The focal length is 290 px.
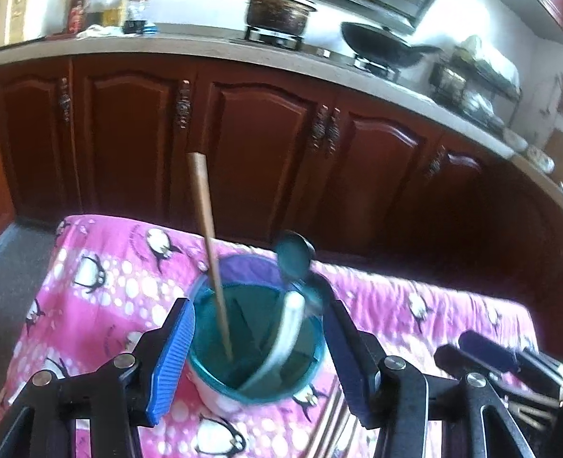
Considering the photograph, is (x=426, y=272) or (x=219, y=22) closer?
(x=219, y=22)

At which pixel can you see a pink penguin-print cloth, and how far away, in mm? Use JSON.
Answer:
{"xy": [110, 306], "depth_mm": 294}

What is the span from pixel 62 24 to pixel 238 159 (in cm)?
102.9

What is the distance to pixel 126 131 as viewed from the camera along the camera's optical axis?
763mm

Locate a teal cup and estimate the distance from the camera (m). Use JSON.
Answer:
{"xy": [257, 354], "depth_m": 0.247}

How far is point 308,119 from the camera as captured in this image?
802 mm

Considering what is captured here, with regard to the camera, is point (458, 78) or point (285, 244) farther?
point (458, 78)

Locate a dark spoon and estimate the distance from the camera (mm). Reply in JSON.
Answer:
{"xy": [295, 254], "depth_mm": 238}

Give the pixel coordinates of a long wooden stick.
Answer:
(207, 231)

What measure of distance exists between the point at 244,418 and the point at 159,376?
0.243m

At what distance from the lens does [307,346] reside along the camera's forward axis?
23.5 centimetres

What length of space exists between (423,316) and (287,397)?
29.4 cm

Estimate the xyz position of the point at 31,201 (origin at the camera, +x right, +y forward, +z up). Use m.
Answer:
(-1.004, 0.857, 0.121)

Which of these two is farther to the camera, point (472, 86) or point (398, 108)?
point (472, 86)

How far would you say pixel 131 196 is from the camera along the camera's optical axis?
910mm

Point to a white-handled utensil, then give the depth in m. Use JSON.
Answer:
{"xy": [286, 330], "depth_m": 0.217}

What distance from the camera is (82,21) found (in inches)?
27.19

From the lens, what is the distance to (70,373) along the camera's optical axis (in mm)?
221

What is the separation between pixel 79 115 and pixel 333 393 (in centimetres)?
96.5

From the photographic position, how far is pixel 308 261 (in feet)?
0.770

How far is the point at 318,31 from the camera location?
1074 millimetres

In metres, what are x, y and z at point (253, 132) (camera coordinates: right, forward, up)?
(-0.079, 0.815, 0.282)
